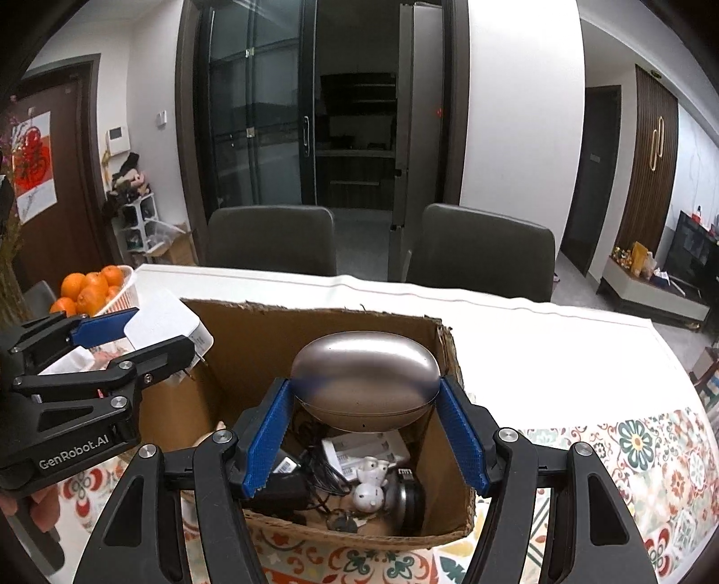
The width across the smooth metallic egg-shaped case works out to 6.0 cm.
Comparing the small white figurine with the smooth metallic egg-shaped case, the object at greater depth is the small white figurine.
